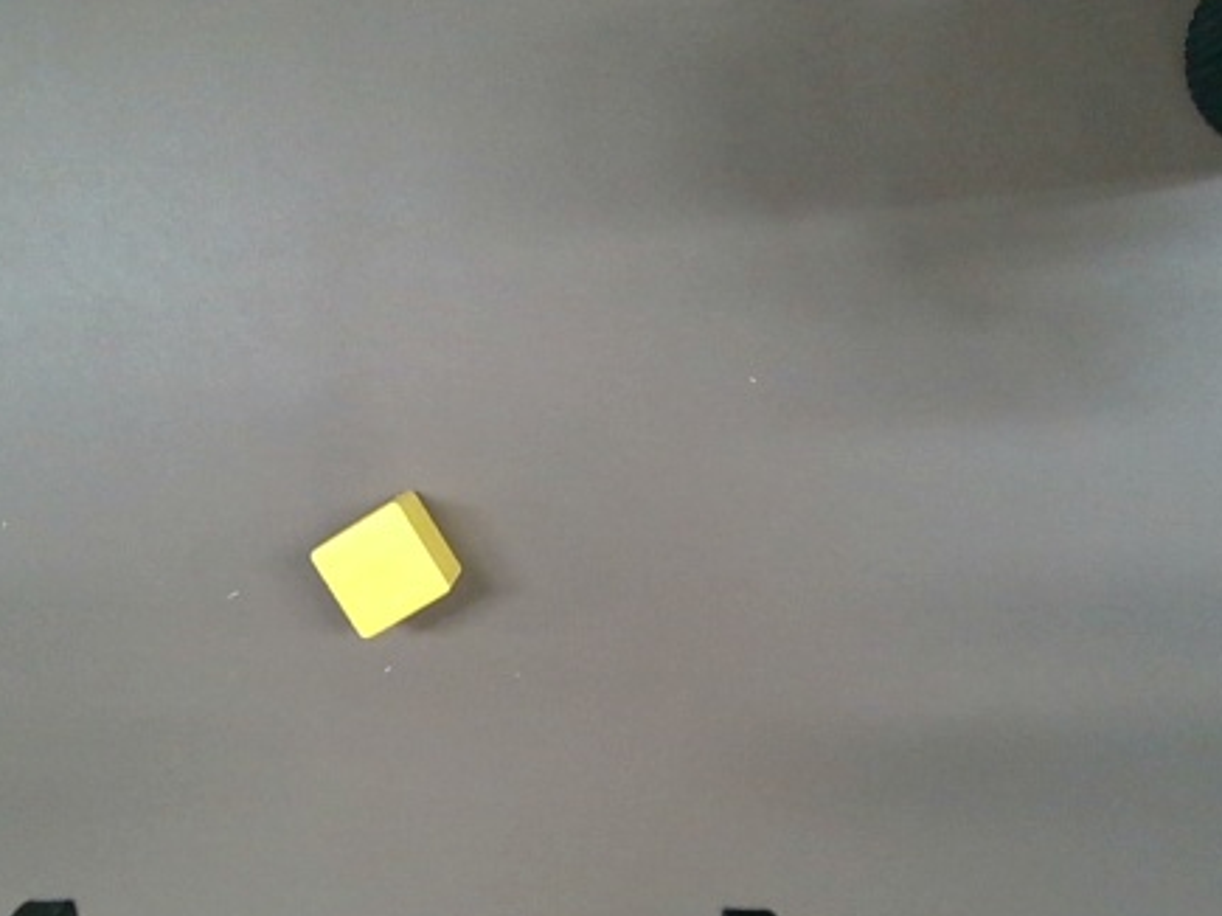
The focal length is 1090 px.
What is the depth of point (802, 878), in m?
0.549
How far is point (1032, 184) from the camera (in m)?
0.486
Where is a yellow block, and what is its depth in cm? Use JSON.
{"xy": [391, 563], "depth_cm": 50.1}
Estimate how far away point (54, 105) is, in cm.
53.7
